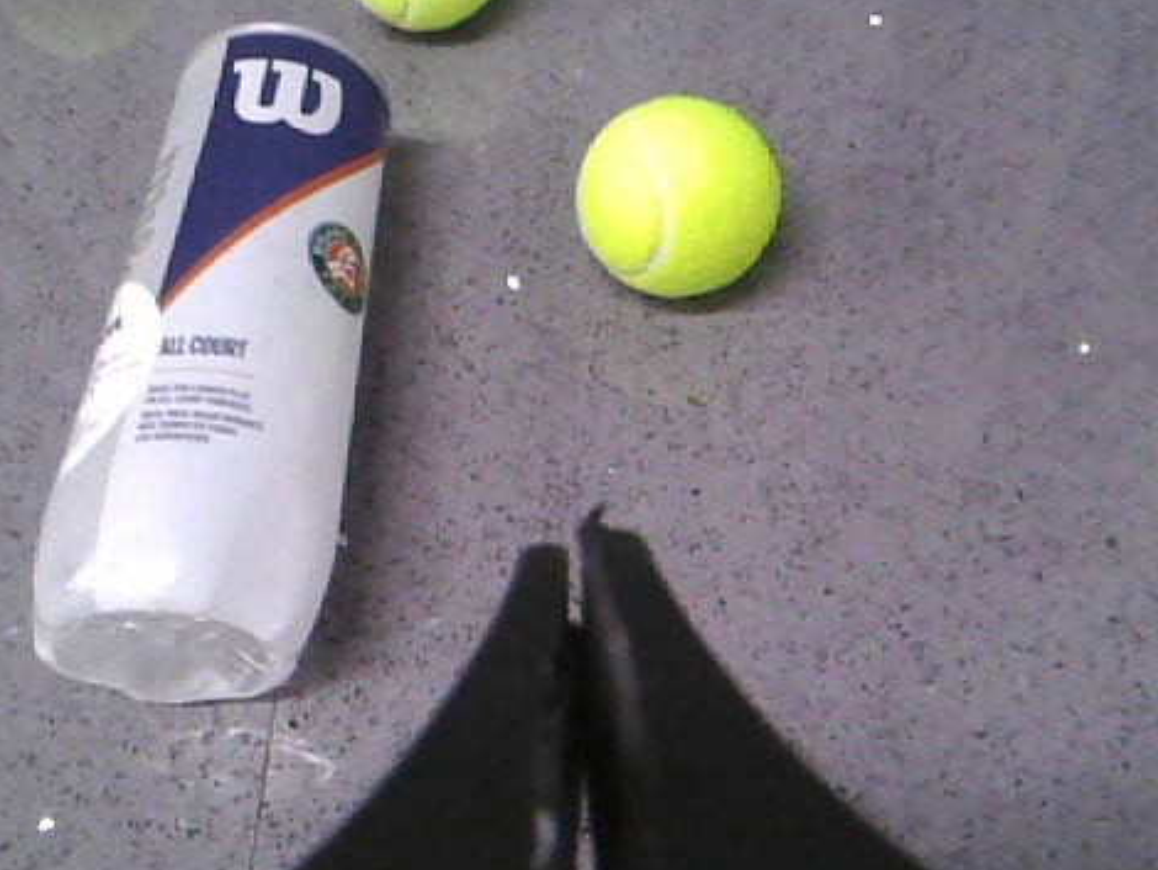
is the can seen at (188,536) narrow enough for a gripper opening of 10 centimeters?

yep

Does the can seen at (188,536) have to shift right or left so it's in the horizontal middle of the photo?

right

